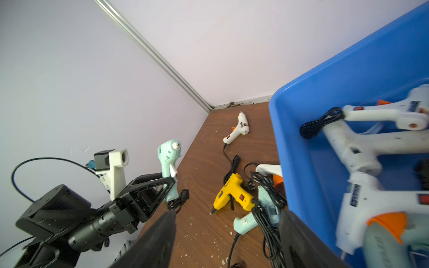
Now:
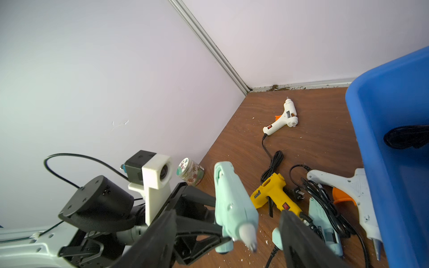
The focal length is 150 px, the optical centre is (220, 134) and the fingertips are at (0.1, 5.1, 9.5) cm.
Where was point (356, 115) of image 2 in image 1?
[274, 119]
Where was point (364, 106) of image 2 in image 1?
[279, 111]
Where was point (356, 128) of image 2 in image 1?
[274, 126]
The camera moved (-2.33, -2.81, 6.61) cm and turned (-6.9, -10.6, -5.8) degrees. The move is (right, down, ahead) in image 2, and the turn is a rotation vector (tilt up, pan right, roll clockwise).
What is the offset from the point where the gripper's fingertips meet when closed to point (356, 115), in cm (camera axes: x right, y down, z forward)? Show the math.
In image 1: (274, 119)
Lens distortion: small
With the camera's turn undone = (274, 119) rotated by (6.9, 10.6, 5.8) degrees = (312, 106)
Shift in x = 312 − 356 = -44 px
Pixels from centre = 312 − 220 = 92 px
Depth = (focal length × move right − pixels from centre × move ahead) ÷ shift = (150 × (-2.33) − 92 × 6.61) ÷ (-44) = (-349.5 − 608.12) ÷ (-44) = -957.62 ÷ (-44) = 21.8 cm
Right of the camera ≈ 19.6 cm
Down from the camera ≈ -2.6 cm
Offset = (right, down, depth) − fingertips = (19.6, -2.6, 21.8) − (0.1, 5.1, 9.5) = (19.5, -7.7, 12.3) cm
Between the fingers? no
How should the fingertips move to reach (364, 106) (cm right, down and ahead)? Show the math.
In image 1: (279, 111)
Lens distortion: small
With the camera's turn undone = (279, 111) rotated by (6.9, 10.6, 5.8) degrees = (319, 97)
Shift in x = 319 − 364 = -45 px
Pixels from centre = 319 − 220 = 99 px
Depth = (focal length × move right − pixels from centre × move ahead) ÷ shift = (150 × (-2.33) − 99 × 6.61) ÷ (-45) = (-349.5 − 654.39) ÷ (-45) = -1003.89 ÷ (-45) = 22.3 cm
Right of the camera ≈ 21.4 cm
Down from the camera ≈ -3.9 cm
Offset = (right, down, depth) − fingertips = (21.4, -3.9, 22.3) − (0.1, 5.1, 9.5) = (21.3, -9.0, 12.8) cm
Between the fingers? no
